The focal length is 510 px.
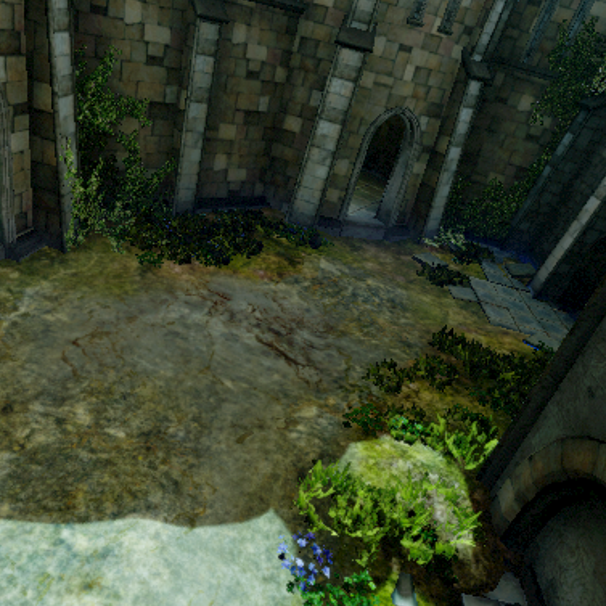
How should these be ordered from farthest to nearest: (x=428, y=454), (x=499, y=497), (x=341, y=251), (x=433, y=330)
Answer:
(x=341, y=251) → (x=433, y=330) → (x=428, y=454) → (x=499, y=497)

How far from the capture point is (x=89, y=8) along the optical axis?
10.5 meters

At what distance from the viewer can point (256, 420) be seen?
26.5 ft

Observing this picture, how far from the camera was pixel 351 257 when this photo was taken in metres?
15.0

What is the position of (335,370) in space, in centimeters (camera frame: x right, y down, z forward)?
(56, 123, 973)

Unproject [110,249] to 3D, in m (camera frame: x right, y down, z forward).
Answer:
(-4.45, -1.23, 11.41)

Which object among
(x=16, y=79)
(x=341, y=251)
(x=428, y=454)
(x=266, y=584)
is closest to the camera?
(x=266, y=584)

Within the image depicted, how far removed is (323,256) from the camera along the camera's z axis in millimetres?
14371

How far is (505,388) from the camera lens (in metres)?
10.2

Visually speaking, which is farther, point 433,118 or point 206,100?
point 433,118

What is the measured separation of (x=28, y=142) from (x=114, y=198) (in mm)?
2986

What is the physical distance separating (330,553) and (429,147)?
13.4 meters

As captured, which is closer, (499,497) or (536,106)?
(499,497)

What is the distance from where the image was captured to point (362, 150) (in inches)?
613

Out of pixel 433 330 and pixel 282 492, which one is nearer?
pixel 282 492

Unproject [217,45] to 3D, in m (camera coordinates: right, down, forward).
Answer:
(-2.15, -6.44, 12.35)

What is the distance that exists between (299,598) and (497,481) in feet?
11.5

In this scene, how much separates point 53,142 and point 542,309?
1346 centimetres

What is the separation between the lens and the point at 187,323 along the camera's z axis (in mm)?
9847

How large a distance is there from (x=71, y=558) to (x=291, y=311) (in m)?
6.85

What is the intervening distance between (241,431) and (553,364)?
4392 millimetres

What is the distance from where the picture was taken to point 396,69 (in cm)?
1468

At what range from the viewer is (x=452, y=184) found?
1720 cm
